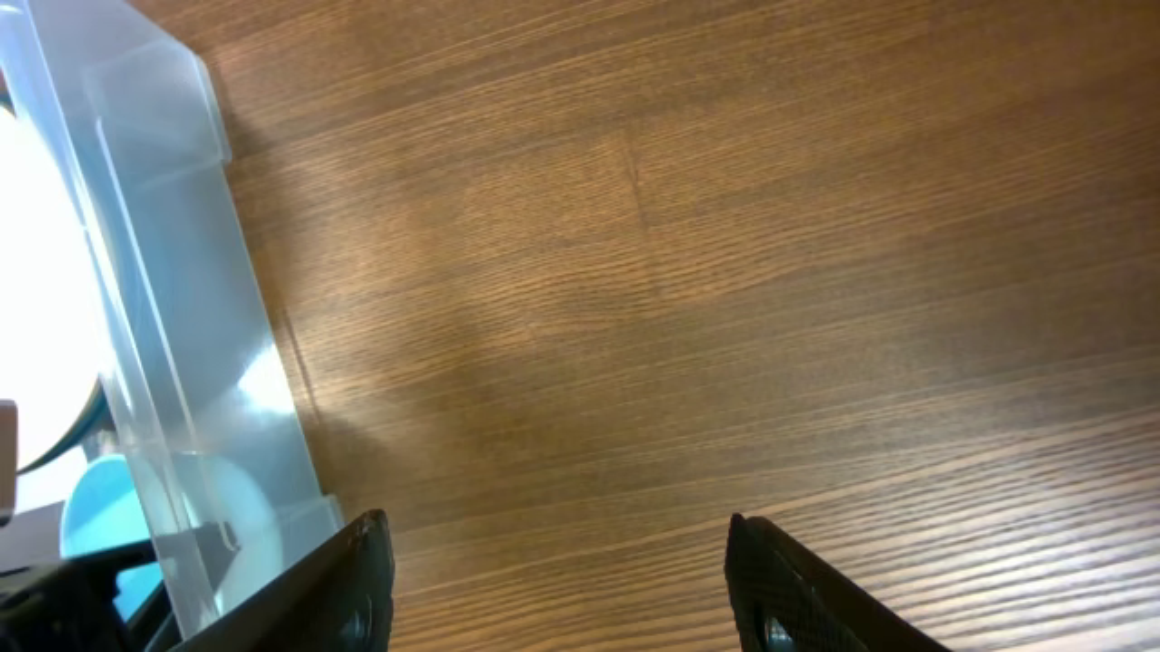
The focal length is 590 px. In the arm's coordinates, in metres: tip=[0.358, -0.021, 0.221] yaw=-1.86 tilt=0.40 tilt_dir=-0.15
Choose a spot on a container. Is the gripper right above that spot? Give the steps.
Container: pixel (111, 91)
Going straight down, the gripper lands at: (600, 372)
Gap right in the image ≈ -0.209 m
Gap up in the image ≈ 0.128 m
Image right, in the arm's axes = (cos(yaw), sin(yaw)) = (cos(-1.86), sin(-1.86)) = (-0.285, -0.958)
Image up, in the arm's axes = (-sin(yaw), cos(yaw)) = (0.958, -0.285)
Move = gap right × image right + gap up × image up = -0.209 × (-0.285, -0.958) + 0.128 × (0.958, -0.285) = (0.182, 0.164) m
Target = tip + move = (0.358, -0.021) + (0.182, 0.164) = (0.540, 0.143) m
Length of the move = √(0.182² + 0.164²) = 0.245 m
Lined up (within 0.02 m)? 0.245 ≥ 0.02, so no
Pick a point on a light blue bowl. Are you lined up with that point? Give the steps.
Light blue bowl: pixel (102, 524)
Going straight down, the gripper lands at: (600, 372)
Gap right in the image ≈ -0.244 m
Gap up in the image ≈ -0.073 m
Image right, in the arm's axes = (cos(yaw), sin(yaw)) = (cos(-1.86), sin(-1.86)) = (-0.285, -0.958)
Image up, in the arm's axes = (-sin(yaw), cos(yaw)) = (0.958, -0.285)
Move = gap right × image right + gap up × image up = -0.244 × (-0.285, -0.958) + (-0.073) × (0.958, -0.285) = (0.000, 0.255) m
Target = tip + move = (0.358, -0.021) + (0.000, 0.255) = (0.358, 0.234) m
Length of the move = √(0.000² + 0.255²) = 0.255 m
Lined up (within 0.02 m)? 0.255 ≥ 0.02, so no
